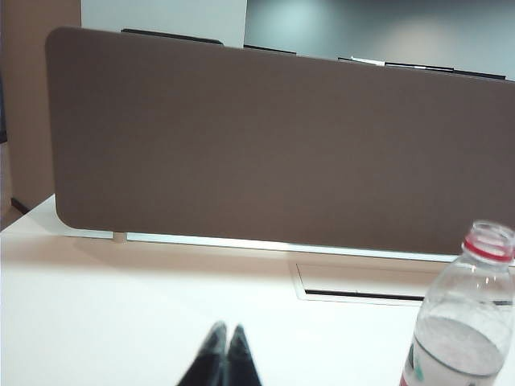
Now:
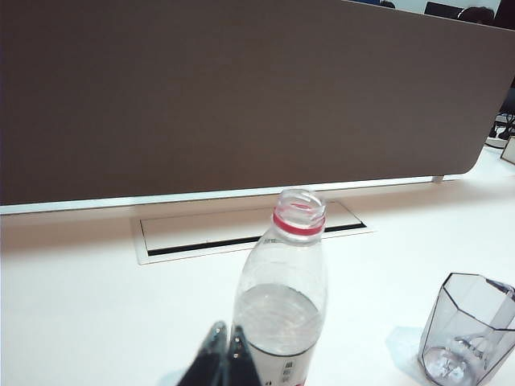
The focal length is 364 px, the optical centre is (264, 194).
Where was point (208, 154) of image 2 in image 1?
[361, 213]
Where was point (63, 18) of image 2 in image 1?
[268, 98]
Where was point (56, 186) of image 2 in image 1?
[236, 226]
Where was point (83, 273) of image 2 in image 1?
[254, 297]
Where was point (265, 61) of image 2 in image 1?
[424, 133]
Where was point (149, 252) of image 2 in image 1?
[306, 290]
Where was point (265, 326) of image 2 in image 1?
[452, 342]
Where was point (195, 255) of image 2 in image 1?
[346, 301]
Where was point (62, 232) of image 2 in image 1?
[236, 264]
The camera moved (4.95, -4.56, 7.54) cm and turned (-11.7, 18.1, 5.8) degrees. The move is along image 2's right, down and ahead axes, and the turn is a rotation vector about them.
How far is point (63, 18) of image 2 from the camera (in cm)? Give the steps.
In image 1: (268, 98)
Lens distortion: small
Without the rotation = (268, 98) rotated by (11.7, -18.1, -5.8) degrees = (129, 11)
Parallax in x = 129 - 63 = 66 px
Pixels from centre = 129 - 264 = -135 px
Depth = (focal length * move right - pixels from centre * move ahead) / parallax = (364 * 4.95 - (-135) * 7.54) / 66 = (1801.8 - (-1017.9)) / 66 = 2819.7 / 66 = 42.7 cm
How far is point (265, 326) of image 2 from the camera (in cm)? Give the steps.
In image 1: (452, 342)
Lens distortion: small
Without the rotation = (452, 342) rotated by (11.7, -18.1, -5.8) degrees = (325, 239)
Parallax in y = 239 - 326 = -87 px
Pixels from centre = 239 - 194 = 45 px
Depth = (focal length * move down - pixels from centre * move ahead) / parallax = (364 * (-4.56) - 45 * 7.54) / (-87) = (-1659.84 - 339.3) / (-87) = -1999.14 / (-87) = 23.0 cm
